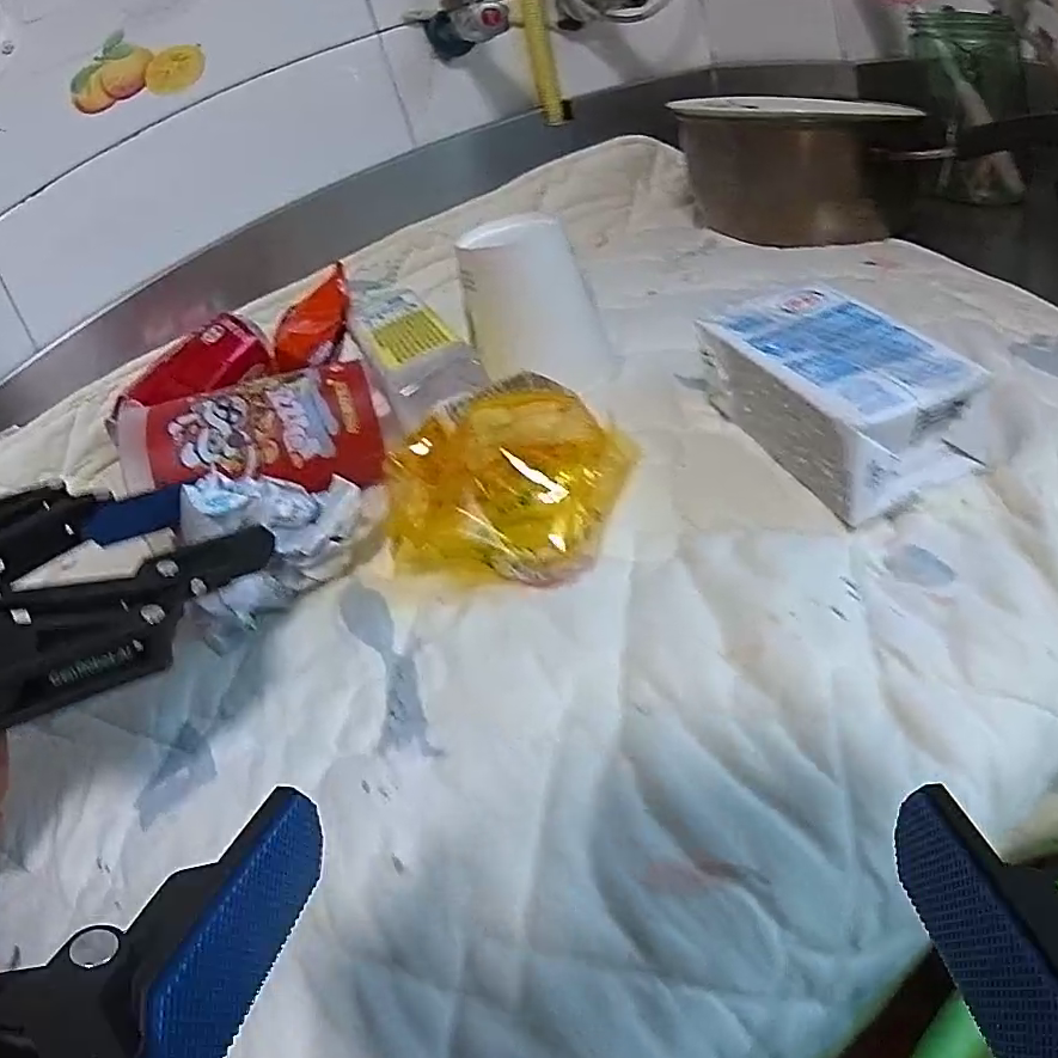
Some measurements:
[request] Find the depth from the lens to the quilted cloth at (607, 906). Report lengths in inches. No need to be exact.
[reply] 7
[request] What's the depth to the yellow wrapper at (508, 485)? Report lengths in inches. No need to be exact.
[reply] 10
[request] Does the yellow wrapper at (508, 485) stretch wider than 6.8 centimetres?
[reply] Yes
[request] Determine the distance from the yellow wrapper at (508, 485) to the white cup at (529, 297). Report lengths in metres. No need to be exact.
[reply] 0.12
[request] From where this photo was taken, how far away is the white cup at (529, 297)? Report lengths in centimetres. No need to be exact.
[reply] 31
